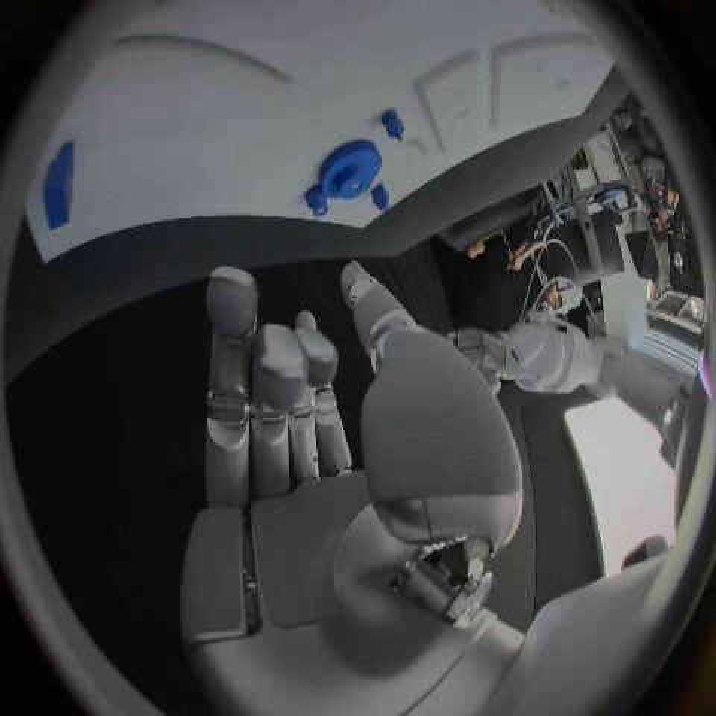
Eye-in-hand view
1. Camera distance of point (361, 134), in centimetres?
12.2 cm from the camera.
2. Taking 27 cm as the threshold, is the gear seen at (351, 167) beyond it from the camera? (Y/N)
N.
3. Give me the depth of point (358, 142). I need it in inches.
Its depth is about 5.0 in.
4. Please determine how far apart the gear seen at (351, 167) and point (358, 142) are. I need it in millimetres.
approx 19 mm
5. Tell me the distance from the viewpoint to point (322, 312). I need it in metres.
Somewhere near 0.805 m.
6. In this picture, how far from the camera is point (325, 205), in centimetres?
17.3 cm, roughly.
